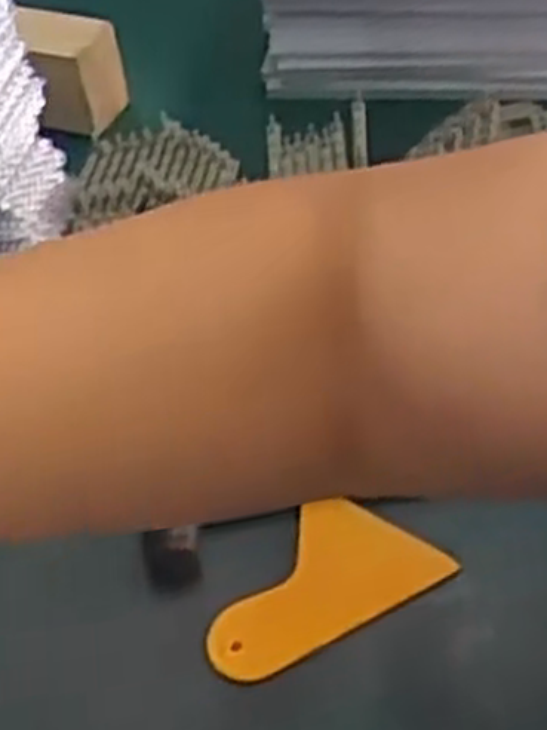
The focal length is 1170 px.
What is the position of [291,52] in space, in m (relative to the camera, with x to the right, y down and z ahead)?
(0.012, -0.210, 0.772)

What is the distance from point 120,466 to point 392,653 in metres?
0.211

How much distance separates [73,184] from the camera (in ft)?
2.202

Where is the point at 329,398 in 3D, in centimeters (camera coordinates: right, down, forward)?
(1.6, 0.9, 33.7)

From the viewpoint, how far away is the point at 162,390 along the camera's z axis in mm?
332

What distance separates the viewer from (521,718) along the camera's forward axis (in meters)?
0.477

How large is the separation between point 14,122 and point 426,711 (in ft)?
1.177

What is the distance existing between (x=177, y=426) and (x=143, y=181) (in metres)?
0.355

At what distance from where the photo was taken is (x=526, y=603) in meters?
0.506

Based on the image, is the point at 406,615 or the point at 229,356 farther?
the point at 406,615

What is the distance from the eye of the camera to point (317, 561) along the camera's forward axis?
52.3cm

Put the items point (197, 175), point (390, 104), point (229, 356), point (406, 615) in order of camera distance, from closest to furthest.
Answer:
point (229, 356), point (406, 615), point (197, 175), point (390, 104)

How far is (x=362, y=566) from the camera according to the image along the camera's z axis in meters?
0.523

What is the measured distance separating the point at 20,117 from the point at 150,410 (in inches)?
13.20

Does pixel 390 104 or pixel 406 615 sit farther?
pixel 390 104

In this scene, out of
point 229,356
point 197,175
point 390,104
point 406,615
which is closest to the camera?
point 229,356

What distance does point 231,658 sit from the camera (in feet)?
1.662

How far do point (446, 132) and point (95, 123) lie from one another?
25.3cm

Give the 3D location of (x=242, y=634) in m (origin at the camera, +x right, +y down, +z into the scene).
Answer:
(-0.013, 0.114, 0.510)

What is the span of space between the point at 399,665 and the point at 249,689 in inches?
2.49

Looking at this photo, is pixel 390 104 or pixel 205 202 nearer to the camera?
pixel 205 202

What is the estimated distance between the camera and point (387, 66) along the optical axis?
76.7cm

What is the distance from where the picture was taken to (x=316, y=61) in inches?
30.34
